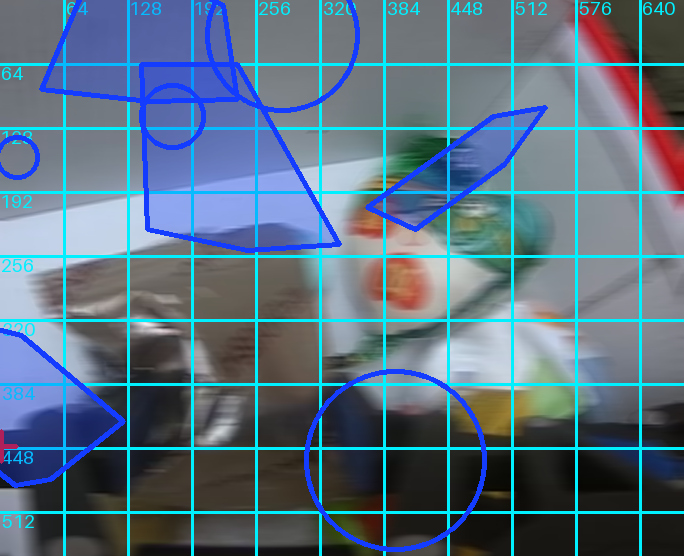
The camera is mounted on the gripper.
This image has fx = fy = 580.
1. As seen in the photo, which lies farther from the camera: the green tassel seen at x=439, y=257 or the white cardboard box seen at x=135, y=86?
I think the green tassel.
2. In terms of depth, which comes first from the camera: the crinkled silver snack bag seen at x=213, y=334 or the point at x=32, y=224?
The crinkled silver snack bag seen at x=213, y=334, by the look of it.
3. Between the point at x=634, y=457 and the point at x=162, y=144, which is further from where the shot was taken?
I'd go with the point at x=162, y=144.
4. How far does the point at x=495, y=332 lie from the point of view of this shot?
The depth is 19.9 centimeters.
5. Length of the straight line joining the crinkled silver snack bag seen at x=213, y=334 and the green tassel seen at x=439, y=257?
About 9.0 centimeters, straight-line.
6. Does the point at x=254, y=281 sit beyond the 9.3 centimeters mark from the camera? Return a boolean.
true
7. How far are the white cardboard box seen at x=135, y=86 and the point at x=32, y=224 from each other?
~7.3 centimeters
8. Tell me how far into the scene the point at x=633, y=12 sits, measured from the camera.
Around 52.2 centimeters.
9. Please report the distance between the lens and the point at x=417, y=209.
The camera is 20.5 centimeters from the point at x=417, y=209.
